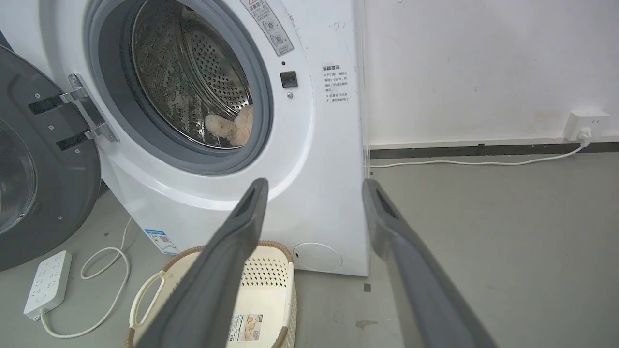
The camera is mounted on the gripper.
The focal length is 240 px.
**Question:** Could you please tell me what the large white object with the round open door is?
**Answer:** A front-loading washing machine

**Question:** Is the surface at (520, 136) less than 0.34 metres away from where the picture was taken? Return a boolean.
**Answer:** false

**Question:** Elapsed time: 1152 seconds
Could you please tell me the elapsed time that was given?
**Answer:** 1152 seconds

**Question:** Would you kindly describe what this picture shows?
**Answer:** A gripper's two dark fingers reach towards an open white front-loading washing machine with a light-coloured item inside, with a cream basket and a white power strip on the grey floor nearby.

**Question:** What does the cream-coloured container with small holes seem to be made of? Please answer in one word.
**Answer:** Plastic

**Question:** How far back from the lens is the white power strip at (48, 283)?
**Answer:** about 0.681 metres

**Question:** Does the camera see the surface at (552, 128) from a shorter distance than the surface at (278, 27)? Return a boolean.
**Answer:** false

